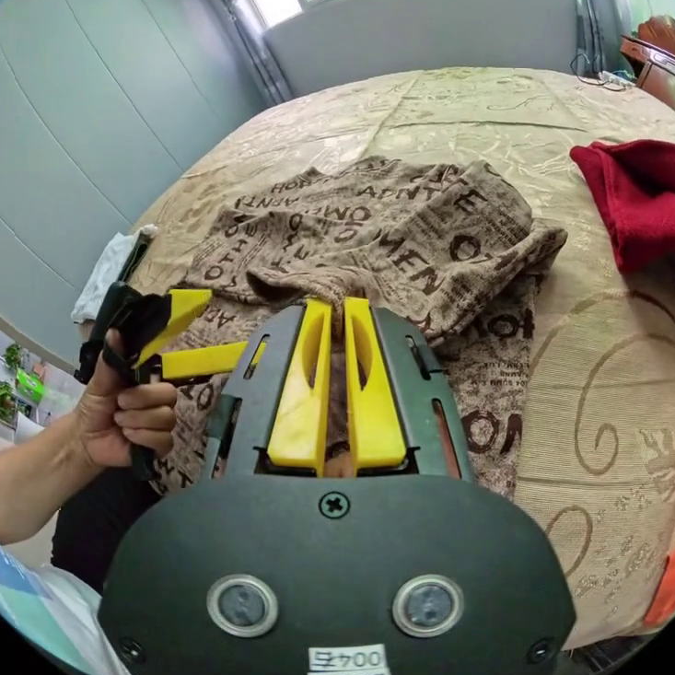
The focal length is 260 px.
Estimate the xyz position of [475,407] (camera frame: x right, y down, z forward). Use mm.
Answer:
(148, 78, 249)

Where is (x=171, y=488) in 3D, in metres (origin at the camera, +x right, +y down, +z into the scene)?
(-0.263, 0.249, 0.324)

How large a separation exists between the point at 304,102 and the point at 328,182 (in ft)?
4.08

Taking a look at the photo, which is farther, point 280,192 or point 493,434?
point 280,192

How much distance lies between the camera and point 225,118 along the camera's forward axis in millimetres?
1821

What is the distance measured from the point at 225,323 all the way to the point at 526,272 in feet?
1.57

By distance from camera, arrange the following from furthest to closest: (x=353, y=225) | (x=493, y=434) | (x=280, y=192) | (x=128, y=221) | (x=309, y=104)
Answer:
(x=128, y=221), (x=309, y=104), (x=280, y=192), (x=353, y=225), (x=493, y=434)

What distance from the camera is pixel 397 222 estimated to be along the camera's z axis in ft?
1.34

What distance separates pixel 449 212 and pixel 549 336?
22.2 cm

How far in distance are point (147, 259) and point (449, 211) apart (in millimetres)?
996

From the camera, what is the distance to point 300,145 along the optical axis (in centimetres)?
74.2

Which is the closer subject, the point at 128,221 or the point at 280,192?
the point at 280,192

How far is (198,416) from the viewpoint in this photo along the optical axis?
1.159 ft

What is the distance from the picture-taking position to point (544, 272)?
266 mm

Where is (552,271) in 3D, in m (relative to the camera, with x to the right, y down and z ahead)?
(0.302, -0.085, 0.277)

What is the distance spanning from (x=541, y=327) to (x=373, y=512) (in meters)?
0.33

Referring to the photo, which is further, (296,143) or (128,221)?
(128,221)

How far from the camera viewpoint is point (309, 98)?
3.773 ft

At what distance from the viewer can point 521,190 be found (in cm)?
34.8

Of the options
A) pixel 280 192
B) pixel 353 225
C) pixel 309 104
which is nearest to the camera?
pixel 353 225

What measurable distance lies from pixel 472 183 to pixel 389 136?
17.16 inches

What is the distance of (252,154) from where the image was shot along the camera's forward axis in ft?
2.92

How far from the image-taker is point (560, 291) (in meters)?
0.26
